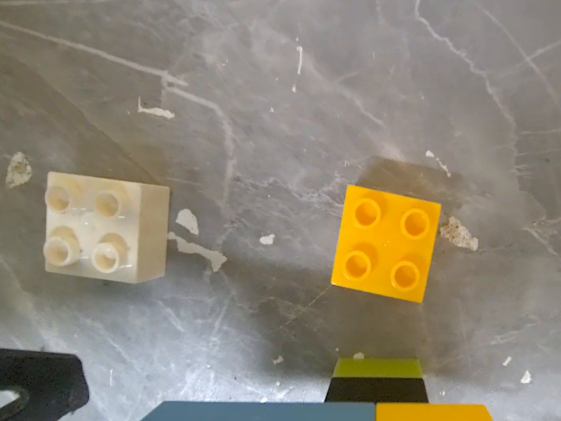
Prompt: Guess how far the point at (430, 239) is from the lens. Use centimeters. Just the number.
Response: 12.5

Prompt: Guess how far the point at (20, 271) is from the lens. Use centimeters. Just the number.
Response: 18.3

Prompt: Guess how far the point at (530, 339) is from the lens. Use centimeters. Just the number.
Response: 13.4

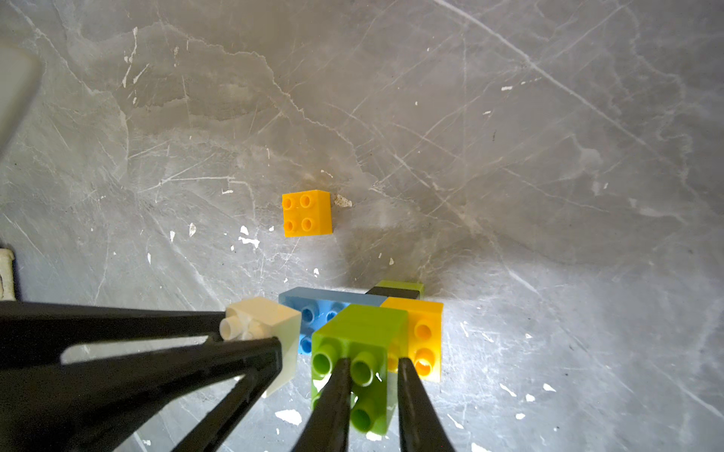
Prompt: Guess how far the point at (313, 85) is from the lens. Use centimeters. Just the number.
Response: 19.1

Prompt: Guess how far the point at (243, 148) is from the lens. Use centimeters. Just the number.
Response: 21.2

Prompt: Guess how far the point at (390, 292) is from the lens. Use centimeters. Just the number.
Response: 15.4

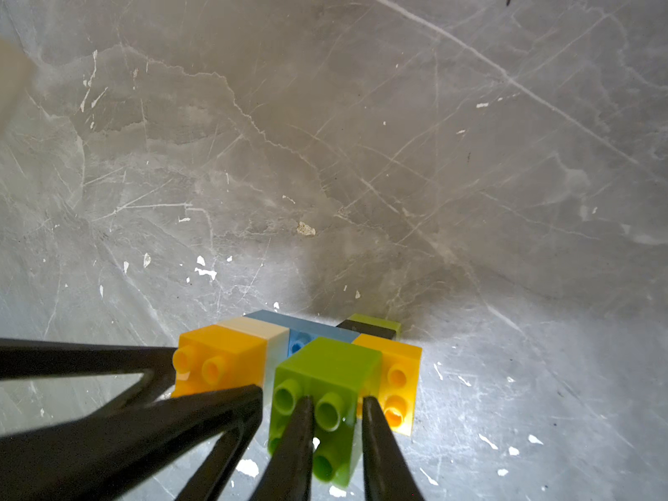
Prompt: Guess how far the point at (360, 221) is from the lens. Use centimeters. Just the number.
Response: 17.6

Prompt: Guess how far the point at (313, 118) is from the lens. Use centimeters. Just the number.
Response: 18.7

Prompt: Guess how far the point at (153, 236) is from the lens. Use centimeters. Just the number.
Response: 23.7

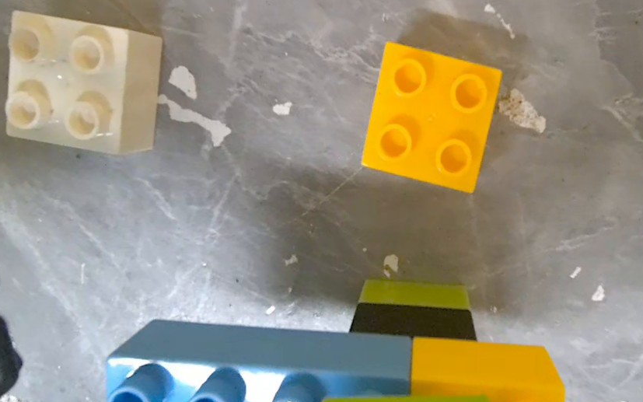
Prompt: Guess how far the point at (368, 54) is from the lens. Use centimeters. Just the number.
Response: 15.5

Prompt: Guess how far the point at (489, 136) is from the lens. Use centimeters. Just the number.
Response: 15.2

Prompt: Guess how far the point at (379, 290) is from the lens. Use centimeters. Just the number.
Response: 15.6

